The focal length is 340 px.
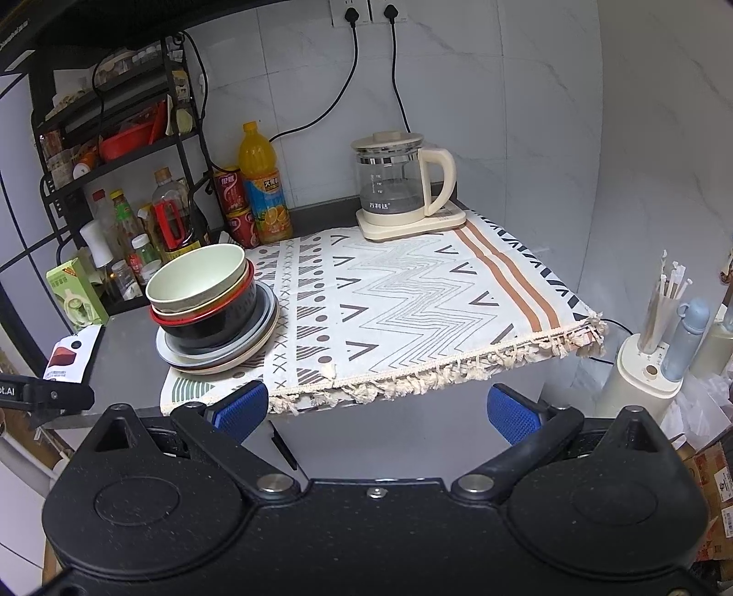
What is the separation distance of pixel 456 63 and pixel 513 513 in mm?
893

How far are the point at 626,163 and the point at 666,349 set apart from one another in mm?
570

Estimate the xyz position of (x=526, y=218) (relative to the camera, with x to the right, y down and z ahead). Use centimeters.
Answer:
(46.6, -26.2, 97.3)

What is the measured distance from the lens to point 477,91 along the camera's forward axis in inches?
28.29

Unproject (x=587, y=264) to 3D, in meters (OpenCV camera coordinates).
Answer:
(0.798, -0.146, 1.115)

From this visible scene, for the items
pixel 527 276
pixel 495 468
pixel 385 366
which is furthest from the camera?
pixel 527 276

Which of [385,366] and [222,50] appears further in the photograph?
[222,50]

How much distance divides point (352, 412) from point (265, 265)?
14.05 inches

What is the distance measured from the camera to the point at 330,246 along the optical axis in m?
0.697

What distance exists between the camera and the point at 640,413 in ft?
0.236

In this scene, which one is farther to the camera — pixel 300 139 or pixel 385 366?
pixel 300 139

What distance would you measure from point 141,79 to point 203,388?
0.629 meters

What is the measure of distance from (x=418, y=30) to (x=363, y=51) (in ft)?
0.482

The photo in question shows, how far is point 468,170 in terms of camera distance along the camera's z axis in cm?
84.5

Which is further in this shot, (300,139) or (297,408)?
(300,139)

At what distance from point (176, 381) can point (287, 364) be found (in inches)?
6.99

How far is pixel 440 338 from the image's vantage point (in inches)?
17.56

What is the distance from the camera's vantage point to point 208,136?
646 mm

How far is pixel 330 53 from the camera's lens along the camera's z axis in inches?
23.72

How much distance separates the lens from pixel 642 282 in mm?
846

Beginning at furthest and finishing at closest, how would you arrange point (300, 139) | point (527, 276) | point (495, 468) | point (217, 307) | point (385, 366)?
point (300, 139) → point (527, 276) → point (385, 366) → point (217, 307) → point (495, 468)

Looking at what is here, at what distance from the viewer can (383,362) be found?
1.396 ft

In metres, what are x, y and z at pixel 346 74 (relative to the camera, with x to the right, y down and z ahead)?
(-0.072, -0.515, 0.640)
